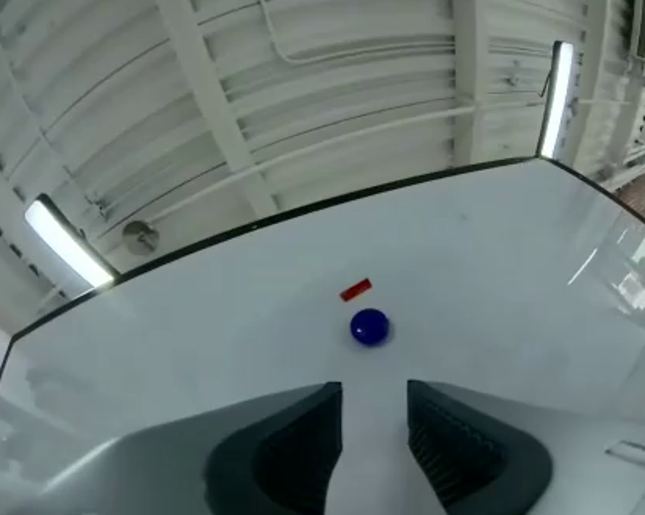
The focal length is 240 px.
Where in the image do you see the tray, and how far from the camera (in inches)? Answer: I don't see the tray anywhere in the frame.
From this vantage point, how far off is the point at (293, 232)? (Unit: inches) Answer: The camera is 11.3 inches from the point at (293, 232).
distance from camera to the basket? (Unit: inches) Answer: I don't see the basket anywhere in the frame.
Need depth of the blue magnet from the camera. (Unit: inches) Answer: It's roughly 6.5 inches from the lens.
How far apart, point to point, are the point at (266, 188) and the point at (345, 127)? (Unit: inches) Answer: approx 24.1 inches
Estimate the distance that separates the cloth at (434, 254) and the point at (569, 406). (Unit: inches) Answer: I can't tell, because I don't see any cloth.
